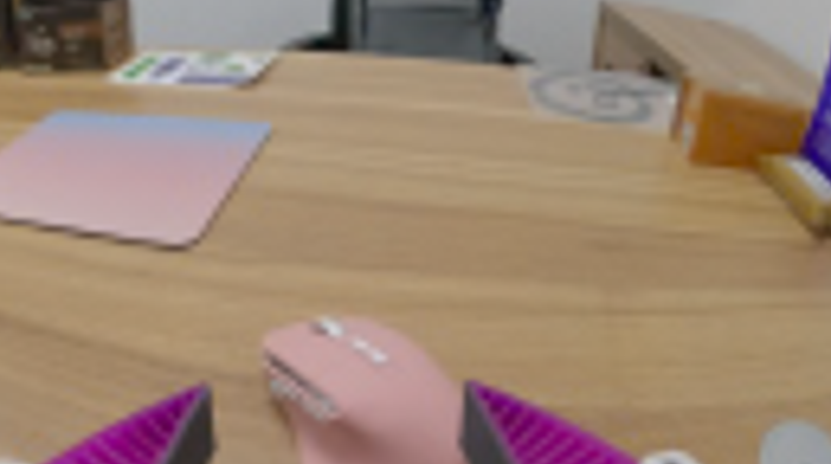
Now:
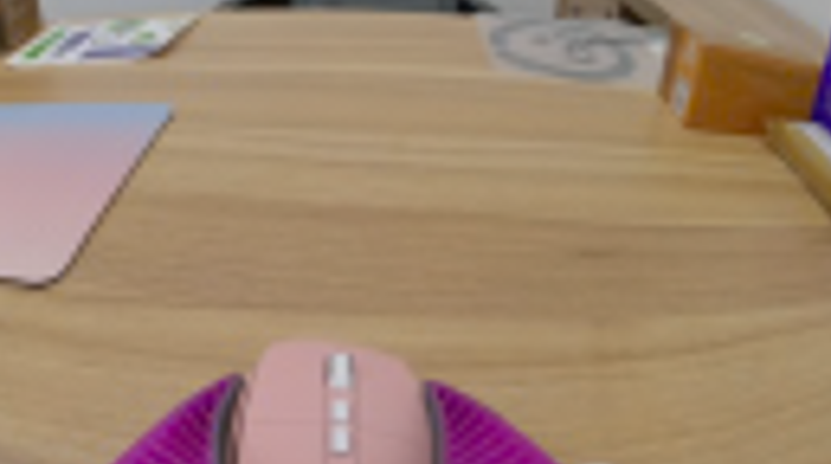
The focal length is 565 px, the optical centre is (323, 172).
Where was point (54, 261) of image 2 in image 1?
[190, 229]
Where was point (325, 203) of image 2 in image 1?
[402, 201]
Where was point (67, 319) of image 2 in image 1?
[205, 270]
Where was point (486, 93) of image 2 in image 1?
[526, 129]
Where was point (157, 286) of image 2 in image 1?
[277, 250]
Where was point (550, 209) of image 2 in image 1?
[575, 214]
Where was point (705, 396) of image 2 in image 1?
[689, 343]
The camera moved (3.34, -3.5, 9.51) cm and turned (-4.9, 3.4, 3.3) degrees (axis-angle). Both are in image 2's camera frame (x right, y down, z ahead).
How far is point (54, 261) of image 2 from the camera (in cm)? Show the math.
In image 1: (190, 229)
Lens distortion: too large to triangulate
Depth by eye ≈ 28.0 cm
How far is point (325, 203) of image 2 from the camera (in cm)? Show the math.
In image 1: (402, 201)
Lens distortion: small
Without the rotation = (402, 201) rotated by (4.9, -3.4, -3.3) degrees = (368, 149)
Parallax in y = 149 - 203 = -54 px
Pixels from centre = 149 - 172 = -23 px
Depth = (focal length * move down - pixels from centre * move ahead) / parallax = (565 * (-3.5) - (-23) * 9.51) / (-54) = (-1977.5 - (-218.73)) / (-54) = -1758.77 / (-54) = 32.6 cm
